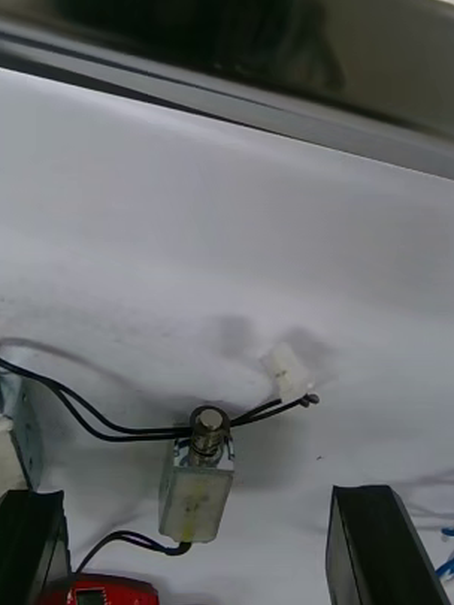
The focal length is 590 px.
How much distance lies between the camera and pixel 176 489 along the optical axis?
105mm

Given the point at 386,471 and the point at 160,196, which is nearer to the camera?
the point at 160,196

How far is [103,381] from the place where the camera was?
104 millimetres

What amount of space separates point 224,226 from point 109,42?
45mm

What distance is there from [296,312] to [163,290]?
0.023 meters

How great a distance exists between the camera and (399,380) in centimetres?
11.1

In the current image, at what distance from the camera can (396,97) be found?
5.1cm

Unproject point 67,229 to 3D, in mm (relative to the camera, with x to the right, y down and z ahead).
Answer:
(-24, -11, 87)

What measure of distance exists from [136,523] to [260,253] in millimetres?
68

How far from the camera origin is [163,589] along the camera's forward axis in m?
0.142

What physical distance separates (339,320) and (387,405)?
23 mm

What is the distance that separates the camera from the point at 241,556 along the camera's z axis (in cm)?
13.7

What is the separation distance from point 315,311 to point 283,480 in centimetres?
4.2

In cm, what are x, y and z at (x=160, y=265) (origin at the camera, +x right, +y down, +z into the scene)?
(-1.0, -0.6, 9.2)

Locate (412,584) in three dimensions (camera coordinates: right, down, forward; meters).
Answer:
(0.025, 0.038, 0.084)

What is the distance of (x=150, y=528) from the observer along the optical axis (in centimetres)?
12.9

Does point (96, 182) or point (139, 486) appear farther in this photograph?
point (139, 486)

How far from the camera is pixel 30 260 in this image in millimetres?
89

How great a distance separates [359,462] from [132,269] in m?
0.063

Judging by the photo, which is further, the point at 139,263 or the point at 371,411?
the point at 371,411

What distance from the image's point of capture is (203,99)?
0.252 feet
